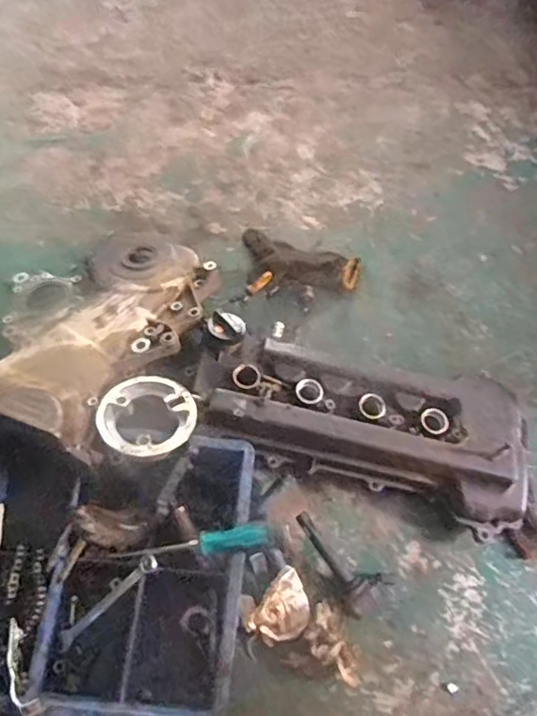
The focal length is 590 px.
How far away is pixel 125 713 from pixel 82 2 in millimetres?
1304

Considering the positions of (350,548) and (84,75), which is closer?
(350,548)

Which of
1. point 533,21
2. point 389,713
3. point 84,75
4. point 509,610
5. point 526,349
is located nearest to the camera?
point 389,713

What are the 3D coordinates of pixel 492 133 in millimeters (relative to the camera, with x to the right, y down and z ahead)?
(438, -441, 1165)

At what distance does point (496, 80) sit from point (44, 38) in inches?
35.98

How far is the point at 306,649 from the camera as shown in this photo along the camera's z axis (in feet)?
2.372

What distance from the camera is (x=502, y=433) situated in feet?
2.647

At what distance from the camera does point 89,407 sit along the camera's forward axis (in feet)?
2.395

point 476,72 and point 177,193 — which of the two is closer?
point 177,193

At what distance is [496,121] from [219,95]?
552mm

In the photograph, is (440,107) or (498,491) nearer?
(498,491)

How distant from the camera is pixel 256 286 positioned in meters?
0.903

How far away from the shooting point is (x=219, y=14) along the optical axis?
123.3 cm

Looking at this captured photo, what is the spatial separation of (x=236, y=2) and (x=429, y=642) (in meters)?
1.255

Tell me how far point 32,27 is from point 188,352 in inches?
32.11

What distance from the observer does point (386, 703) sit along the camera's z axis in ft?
2.326

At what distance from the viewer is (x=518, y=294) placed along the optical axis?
1004 millimetres

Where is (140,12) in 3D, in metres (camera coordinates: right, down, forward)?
(-0.271, -0.731, 1.236)

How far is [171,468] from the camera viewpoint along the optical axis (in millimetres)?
720

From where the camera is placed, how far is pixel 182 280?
84.2 centimetres

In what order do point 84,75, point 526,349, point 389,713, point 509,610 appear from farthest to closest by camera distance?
point 84,75
point 526,349
point 509,610
point 389,713

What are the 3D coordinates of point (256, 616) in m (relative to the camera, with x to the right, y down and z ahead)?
(-0.015, 0.325, 0.734)

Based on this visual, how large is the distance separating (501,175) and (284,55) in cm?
49.0
